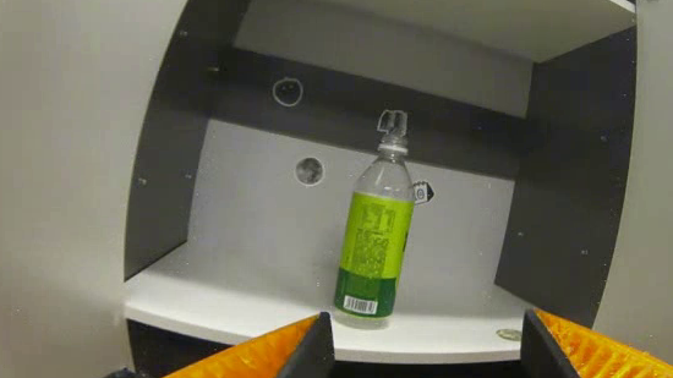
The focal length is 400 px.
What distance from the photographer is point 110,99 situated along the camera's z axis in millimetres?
209

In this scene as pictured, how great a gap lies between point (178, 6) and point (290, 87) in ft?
0.96

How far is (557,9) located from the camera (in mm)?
367

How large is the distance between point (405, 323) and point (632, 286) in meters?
0.24

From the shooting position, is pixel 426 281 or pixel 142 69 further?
pixel 426 281

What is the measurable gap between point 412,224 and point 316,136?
0.20m

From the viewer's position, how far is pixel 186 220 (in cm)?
53.1

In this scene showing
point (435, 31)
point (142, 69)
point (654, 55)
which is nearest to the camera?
point (142, 69)

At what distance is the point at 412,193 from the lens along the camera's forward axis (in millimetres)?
368

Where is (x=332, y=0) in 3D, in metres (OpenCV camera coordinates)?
(-0.020, -0.302, 0.513)

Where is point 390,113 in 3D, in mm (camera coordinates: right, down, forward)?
(76, -122, 552)

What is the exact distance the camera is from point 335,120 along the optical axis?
550 millimetres

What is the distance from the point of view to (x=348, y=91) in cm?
54.4

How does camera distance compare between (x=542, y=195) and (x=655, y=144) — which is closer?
(x=655, y=144)

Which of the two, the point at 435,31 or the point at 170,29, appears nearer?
the point at 170,29

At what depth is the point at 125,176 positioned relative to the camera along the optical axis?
0.844 feet

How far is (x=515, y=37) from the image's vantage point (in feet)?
1.58

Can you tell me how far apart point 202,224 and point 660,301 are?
0.57 m

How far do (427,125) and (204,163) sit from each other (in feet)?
1.08

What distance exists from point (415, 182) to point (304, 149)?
17.0 cm

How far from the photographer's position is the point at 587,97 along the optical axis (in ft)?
1.37

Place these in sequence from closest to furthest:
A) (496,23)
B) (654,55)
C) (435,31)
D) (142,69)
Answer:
(142,69), (654,55), (496,23), (435,31)

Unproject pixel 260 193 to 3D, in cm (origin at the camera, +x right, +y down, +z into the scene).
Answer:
(-11.0, 0.9, 55.8)
